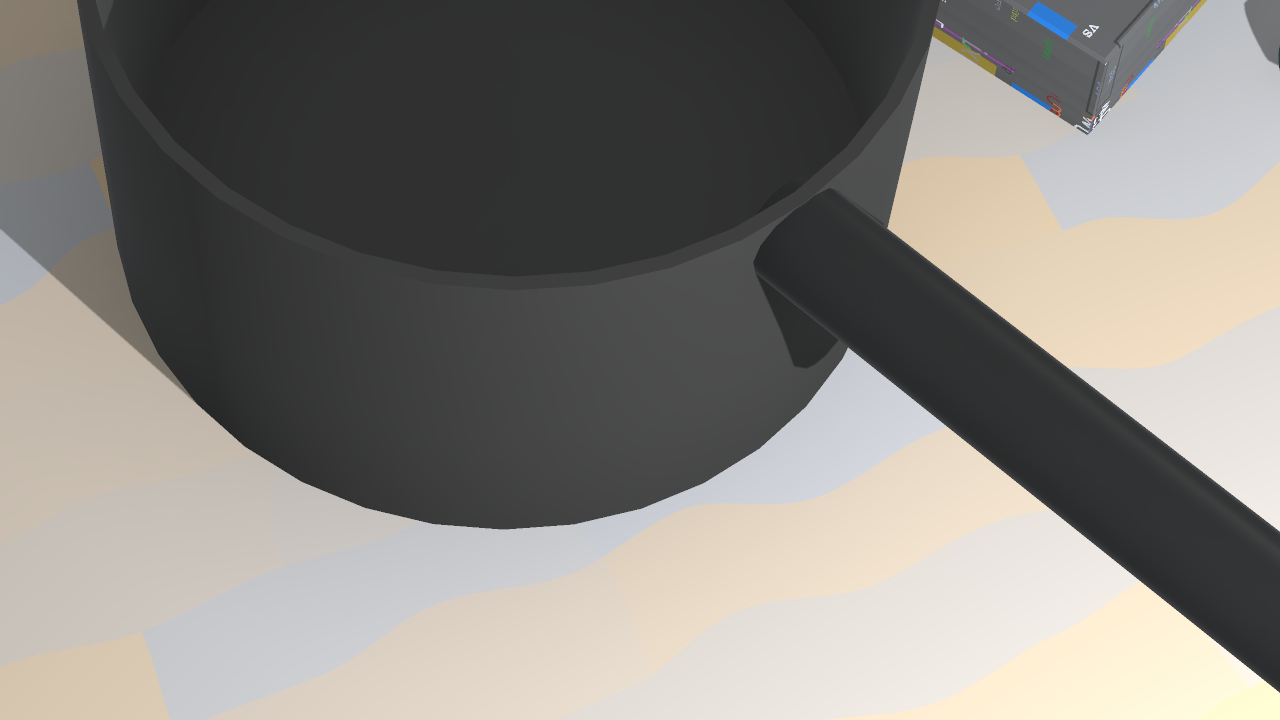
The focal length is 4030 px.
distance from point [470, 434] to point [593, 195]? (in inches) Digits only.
3.6
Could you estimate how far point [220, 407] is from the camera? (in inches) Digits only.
32.4
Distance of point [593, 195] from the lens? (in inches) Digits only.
33.9
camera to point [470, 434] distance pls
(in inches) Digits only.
31.0
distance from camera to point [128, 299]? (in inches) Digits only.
33.3
